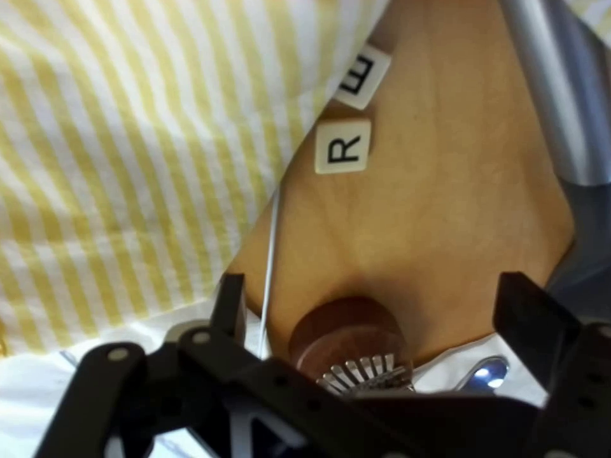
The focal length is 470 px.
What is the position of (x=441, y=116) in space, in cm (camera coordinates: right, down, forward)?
(4.8, -4.0, 16.8)

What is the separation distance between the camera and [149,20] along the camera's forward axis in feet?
0.357

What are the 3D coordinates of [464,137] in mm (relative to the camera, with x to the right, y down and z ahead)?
(58, -34, 175)

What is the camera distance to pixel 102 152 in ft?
0.443

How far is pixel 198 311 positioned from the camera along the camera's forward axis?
7.40 inches

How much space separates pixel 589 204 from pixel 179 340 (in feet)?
0.478

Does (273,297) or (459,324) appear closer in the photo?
(273,297)

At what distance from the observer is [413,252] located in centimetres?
20.2

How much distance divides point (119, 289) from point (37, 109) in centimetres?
6.1

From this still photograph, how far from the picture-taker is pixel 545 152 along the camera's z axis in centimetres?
18.7

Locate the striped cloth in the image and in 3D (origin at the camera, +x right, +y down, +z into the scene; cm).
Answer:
(117, 159), at (-5.6, -2.1, 13.8)

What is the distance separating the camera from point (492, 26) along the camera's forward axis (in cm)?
15.4

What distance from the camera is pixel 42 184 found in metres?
0.133

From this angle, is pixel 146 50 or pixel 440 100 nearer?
pixel 146 50

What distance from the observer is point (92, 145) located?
13.3 cm

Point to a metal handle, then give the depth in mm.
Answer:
(569,95), 141 mm

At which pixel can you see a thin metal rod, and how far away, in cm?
[270, 261], 18.6 cm

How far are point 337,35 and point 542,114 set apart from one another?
7.5cm

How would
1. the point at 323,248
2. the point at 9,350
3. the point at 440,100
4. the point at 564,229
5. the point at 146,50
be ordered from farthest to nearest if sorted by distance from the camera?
the point at 564,229
the point at 323,248
the point at 440,100
the point at 9,350
the point at 146,50

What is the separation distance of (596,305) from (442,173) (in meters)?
0.106
